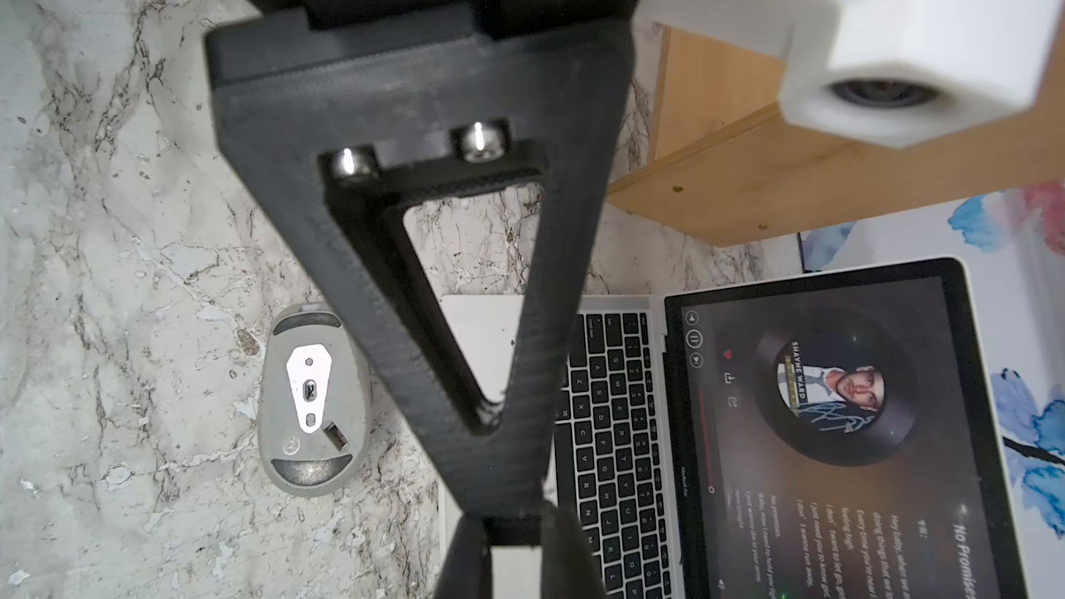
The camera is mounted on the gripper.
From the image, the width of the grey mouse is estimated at 6.3 centimeters.
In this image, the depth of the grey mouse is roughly 28.7 centimeters.
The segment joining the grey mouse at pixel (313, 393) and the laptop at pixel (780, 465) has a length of 32.9 centimeters.
